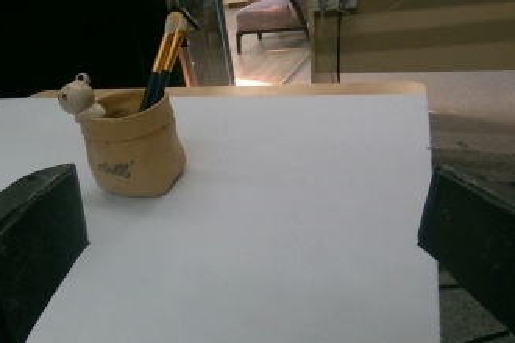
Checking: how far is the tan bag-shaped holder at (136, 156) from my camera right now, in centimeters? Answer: 27.2 centimeters.
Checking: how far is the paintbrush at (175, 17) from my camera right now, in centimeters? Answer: 29.3 centimeters.
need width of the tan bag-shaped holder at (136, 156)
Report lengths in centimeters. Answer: 8.0 centimeters.
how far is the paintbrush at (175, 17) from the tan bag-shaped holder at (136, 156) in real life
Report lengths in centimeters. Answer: 12.7 centimeters.
